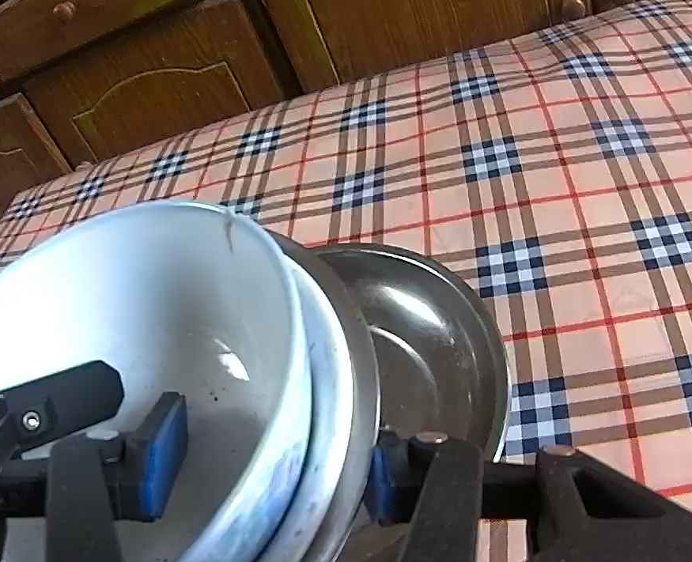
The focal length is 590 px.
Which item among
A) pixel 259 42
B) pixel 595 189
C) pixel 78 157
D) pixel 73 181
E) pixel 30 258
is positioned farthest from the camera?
pixel 78 157

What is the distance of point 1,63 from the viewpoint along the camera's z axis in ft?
2.24

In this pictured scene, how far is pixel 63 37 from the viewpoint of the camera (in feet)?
2.13

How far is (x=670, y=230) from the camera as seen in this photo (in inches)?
12.60

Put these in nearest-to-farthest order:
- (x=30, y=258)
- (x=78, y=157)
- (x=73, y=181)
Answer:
1. (x=30, y=258)
2. (x=73, y=181)
3. (x=78, y=157)

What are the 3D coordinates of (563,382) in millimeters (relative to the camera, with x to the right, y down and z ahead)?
(111, 51, 281)

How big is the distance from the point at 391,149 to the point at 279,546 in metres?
0.39

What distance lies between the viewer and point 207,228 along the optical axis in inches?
5.82

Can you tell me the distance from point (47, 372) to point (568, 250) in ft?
0.94

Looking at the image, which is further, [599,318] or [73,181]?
[73,181]

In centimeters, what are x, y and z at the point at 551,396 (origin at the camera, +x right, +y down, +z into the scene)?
(10.4, 5.7, 27.9)

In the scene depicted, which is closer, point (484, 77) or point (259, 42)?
point (484, 77)

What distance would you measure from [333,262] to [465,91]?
0.739ft

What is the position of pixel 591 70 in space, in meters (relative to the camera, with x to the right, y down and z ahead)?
(0.209, -0.169, 0.438)

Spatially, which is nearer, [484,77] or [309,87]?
[484,77]

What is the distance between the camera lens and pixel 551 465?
86 mm

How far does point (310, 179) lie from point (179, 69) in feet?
1.17

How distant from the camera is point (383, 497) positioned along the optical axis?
0.10 metres

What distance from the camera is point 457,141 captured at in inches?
17.12

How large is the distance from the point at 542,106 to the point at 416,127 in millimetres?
104

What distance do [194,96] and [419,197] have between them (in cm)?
44.8

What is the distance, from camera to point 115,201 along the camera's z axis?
1.787 feet

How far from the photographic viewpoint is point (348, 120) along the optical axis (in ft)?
1.67
